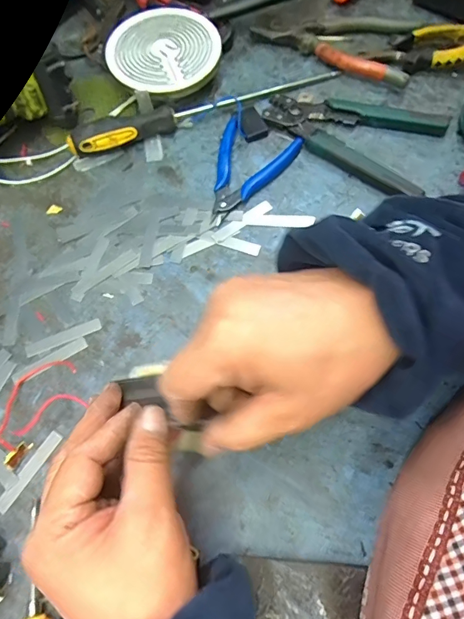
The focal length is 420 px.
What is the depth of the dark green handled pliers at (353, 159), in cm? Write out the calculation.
Edge pixels: (264, 109), (442, 136)
Physical span across the view: about 18.3 cm
Span in the image = sqrt((442 - 264)^2 + (136 - 109)^2) = 180 px
Distance from the camera = focal length * physical span / span in the image = 420 * 18.3 / 180 = 42.7 cm
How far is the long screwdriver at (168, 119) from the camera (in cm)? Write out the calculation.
Edge pixels: (70, 149), (337, 71)
Physical span across the view: about 29.2 cm
Span in the image = sqrt((337 - 70)^2 + (149 - 71)^2) = 278 px
Distance from the camera = focal length * physical span / span in the image = 420 * 29.2 / 278 = 44.1 cm
